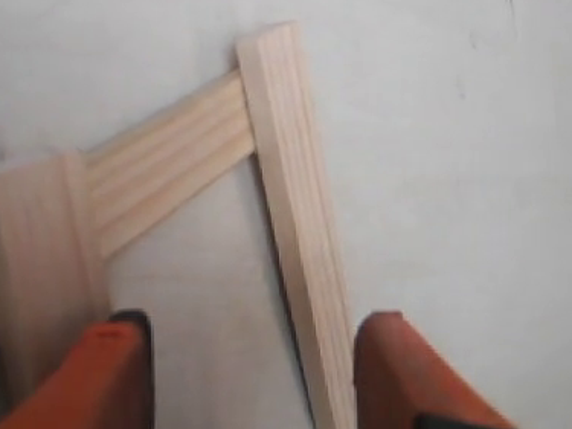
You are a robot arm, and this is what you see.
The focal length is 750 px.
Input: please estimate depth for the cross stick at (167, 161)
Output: 15.5 centimeters
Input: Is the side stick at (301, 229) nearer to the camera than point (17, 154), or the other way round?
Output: point (17, 154)
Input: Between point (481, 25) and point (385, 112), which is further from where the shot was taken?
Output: point (481, 25)
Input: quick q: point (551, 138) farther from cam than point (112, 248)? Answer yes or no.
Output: yes
